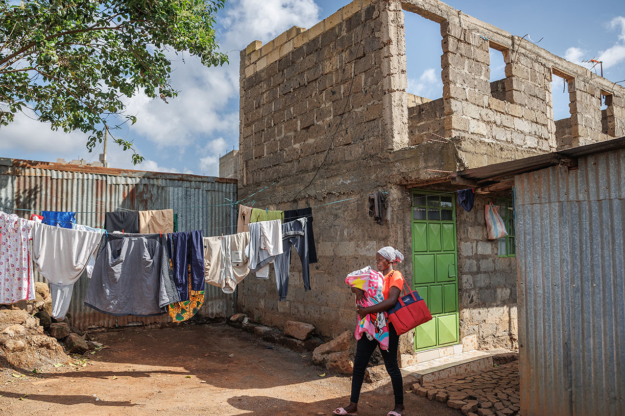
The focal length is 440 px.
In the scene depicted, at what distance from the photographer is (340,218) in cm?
737

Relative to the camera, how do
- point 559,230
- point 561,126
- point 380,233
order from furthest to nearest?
point 561,126
point 380,233
point 559,230

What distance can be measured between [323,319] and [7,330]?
16.0ft

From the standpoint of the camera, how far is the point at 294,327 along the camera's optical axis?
25.9 feet

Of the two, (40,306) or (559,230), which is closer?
(559,230)

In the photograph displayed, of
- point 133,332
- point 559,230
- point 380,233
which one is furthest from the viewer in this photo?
point 133,332

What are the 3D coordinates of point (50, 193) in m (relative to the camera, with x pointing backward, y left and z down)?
(-8.49, 5.08, -0.27)

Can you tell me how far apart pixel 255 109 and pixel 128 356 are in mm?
5541

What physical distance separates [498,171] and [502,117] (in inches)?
139

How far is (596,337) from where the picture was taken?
3.67 meters

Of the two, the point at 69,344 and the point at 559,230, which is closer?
the point at 559,230

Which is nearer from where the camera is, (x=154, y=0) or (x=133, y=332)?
(x=154, y=0)

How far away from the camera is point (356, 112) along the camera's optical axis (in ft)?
23.5

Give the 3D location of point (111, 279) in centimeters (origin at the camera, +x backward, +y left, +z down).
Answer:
(-610, 280, 99)

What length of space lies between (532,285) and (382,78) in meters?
3.84

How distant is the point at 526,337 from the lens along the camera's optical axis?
4.19 metres

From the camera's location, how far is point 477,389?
5.70 m

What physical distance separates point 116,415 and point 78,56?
654 cm

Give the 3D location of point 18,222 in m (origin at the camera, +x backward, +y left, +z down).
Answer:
(-5.90, 3.96, 0.19)

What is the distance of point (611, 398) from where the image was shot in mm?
3531

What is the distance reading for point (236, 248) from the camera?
650 cm

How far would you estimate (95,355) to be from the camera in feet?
24.6

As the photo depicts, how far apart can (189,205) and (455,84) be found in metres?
6.10
